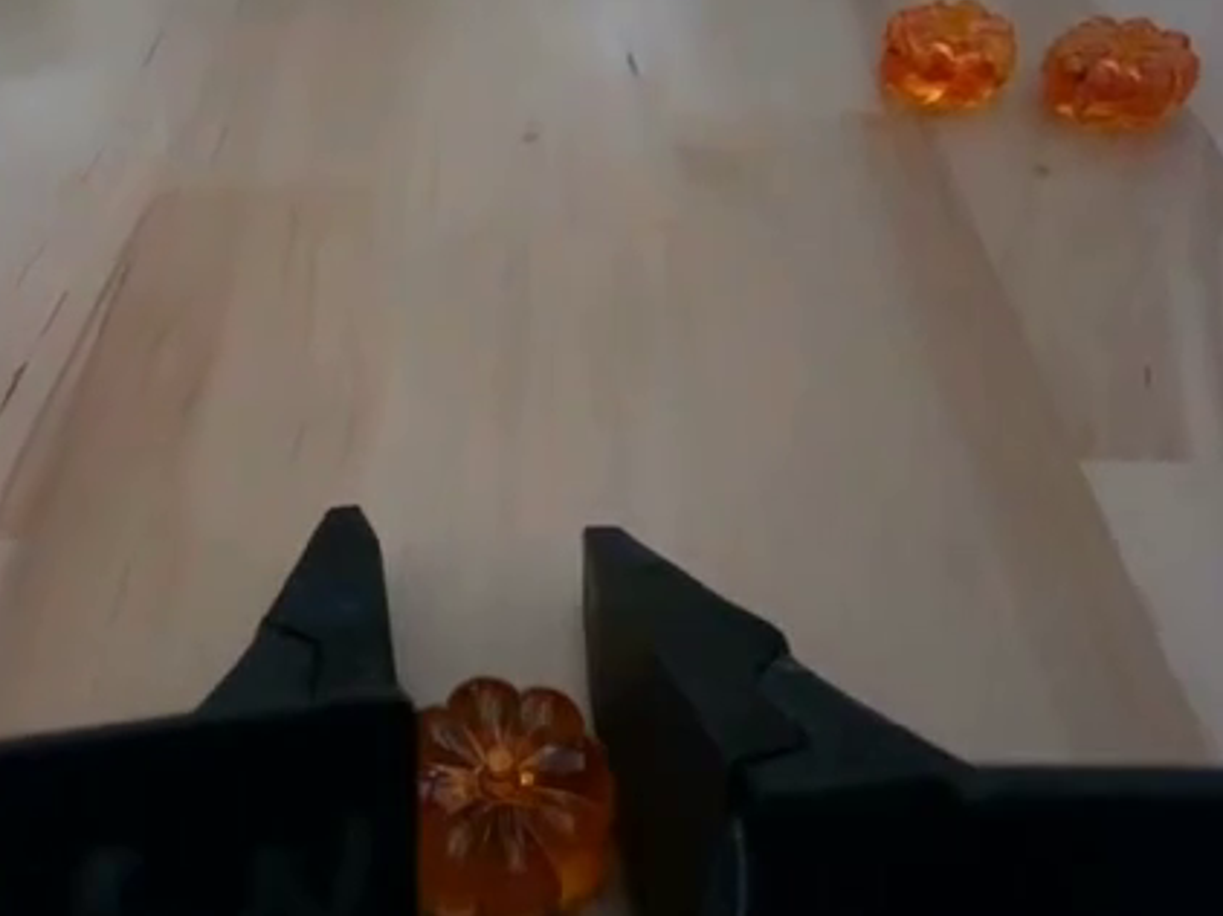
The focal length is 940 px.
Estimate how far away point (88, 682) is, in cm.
10.8
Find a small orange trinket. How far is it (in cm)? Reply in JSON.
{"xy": [517, 798], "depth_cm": 8.8}
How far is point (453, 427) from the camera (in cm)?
12.8
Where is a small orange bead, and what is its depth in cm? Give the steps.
Location: (949, 39)
Endpoints: (882, 55), (1015, 55)
Span in pixels = 1015 − 882 = 133 px
Real span ≈ 2.3 cm
Depth = focal length × real span / span in pixels = 940 × 2.3 / 133 = 16.3 cm
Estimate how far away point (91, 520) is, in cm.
12.2
